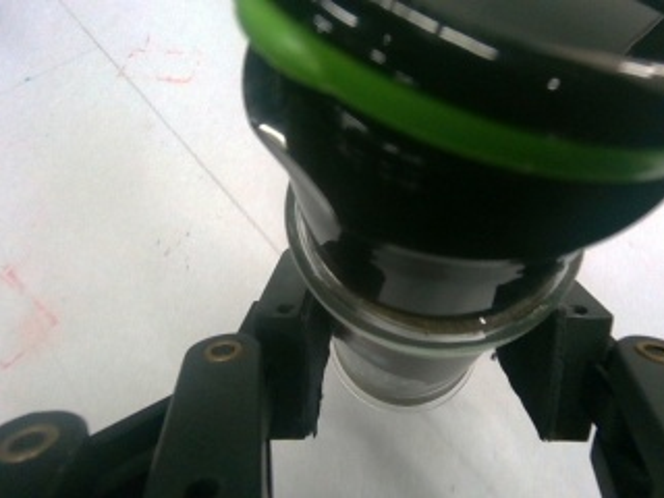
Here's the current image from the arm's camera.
Seen from the camera, of the surface at (513, 324) and the surface at (140, 343) the further one is the surface at (140, 343).
Relative to the camera, the surface at (194, 117) sits at a depth of 23.9 centimeters.
Between the surface at (494, 380) and the surface at (34, 212), the more distant from the lens is the surface at (34, 212).
The depth at the surface at (212, 148) is 22.7 centimeters.
